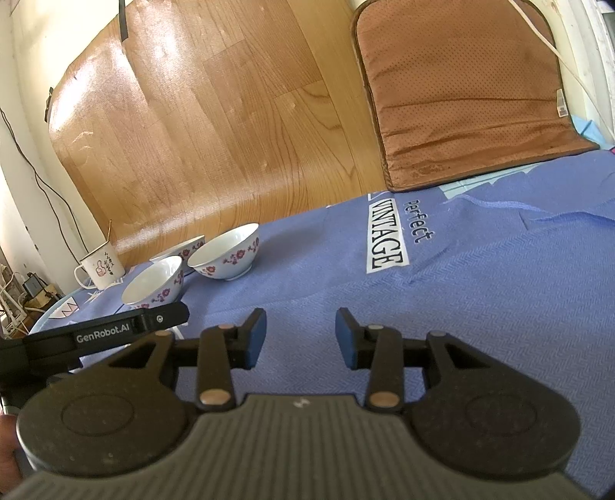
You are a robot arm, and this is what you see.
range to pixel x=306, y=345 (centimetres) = 17.8
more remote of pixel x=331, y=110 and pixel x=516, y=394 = pixel x=331, y=110
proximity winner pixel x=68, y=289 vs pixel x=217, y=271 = pixel x=217, y=271
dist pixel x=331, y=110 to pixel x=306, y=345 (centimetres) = 37.4
